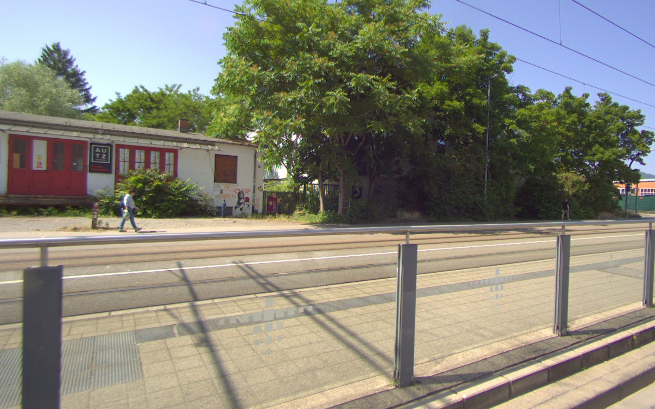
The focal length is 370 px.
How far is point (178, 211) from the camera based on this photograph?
764 inches

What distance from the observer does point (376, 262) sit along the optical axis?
25.3 feet

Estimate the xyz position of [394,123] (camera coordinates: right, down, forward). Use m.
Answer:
(3.44, -3.99, 18.83)

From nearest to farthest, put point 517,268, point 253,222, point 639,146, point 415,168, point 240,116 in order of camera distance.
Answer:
point 517,268
point 253,222
point 415,168
point 240,116
point 639,146

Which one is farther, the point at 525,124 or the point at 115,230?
the point at 525,124

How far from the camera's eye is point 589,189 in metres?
32.2

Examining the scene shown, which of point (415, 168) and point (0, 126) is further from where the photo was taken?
point (415, 168)

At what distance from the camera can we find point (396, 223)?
63.2 ft

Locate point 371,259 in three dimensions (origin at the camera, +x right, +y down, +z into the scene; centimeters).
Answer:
(95, 113, 790)

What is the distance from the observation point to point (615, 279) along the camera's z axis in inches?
229

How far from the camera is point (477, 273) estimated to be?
19.1ft

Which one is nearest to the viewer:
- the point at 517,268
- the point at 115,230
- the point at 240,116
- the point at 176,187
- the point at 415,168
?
the point at 517,268

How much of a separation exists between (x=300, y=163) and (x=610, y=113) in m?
30.9

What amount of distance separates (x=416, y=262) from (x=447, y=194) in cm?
1617

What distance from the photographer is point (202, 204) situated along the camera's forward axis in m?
19.8

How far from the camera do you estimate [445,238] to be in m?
12.2

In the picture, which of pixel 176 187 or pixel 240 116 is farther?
pixel 240 116

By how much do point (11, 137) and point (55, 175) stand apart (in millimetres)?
2293

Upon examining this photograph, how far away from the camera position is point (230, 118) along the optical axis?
22.8 metres

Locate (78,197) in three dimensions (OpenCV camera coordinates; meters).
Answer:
(-11.64, -0.32, 17.25)

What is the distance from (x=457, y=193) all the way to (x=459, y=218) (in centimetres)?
156

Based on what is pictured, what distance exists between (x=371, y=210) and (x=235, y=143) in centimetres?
907

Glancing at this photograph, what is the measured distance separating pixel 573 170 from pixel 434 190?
17.5 m
